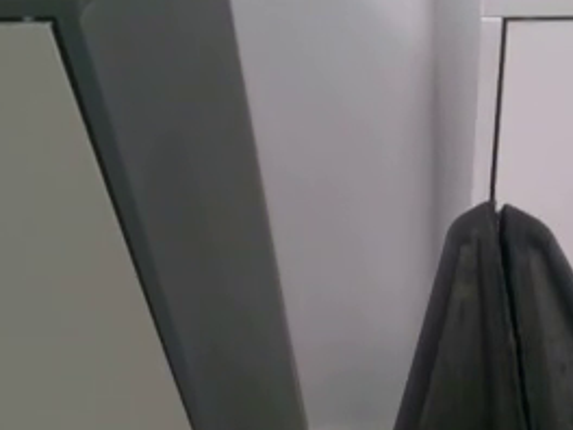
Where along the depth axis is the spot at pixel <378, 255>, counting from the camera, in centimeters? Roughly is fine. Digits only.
67

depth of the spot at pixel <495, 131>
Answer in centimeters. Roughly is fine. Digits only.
30

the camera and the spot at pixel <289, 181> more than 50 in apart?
no

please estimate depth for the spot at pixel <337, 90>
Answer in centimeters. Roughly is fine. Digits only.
56

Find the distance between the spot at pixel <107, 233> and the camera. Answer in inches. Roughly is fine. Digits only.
14

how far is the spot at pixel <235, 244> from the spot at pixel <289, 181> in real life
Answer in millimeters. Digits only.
116

